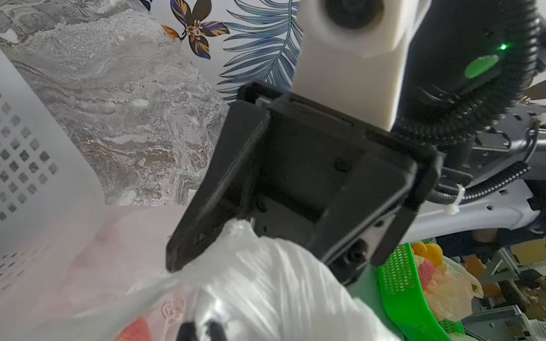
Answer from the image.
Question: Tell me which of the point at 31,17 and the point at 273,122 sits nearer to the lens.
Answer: The point at 273,122.

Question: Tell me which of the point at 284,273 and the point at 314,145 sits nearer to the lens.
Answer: The point at 284,273.

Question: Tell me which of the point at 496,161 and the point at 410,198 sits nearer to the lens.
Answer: The point at 410,198.

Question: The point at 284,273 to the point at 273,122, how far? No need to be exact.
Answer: 8 centimetres.

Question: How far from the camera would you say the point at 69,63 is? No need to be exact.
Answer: 37 centimetres.

